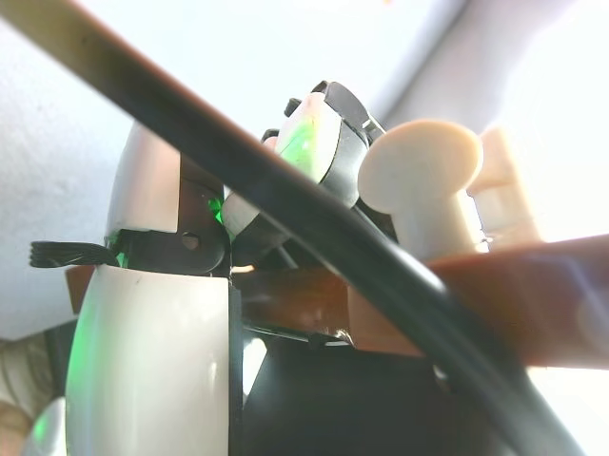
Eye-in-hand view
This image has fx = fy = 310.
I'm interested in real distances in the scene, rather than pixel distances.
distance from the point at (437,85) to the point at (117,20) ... 33.3cm
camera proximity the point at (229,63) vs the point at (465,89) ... the point at (229,63)
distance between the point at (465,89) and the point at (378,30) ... 12.5cm
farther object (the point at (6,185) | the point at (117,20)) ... the point at (6,185)
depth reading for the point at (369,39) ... 30.4cm
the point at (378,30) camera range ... 29.9cm
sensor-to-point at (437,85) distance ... 37.9cm
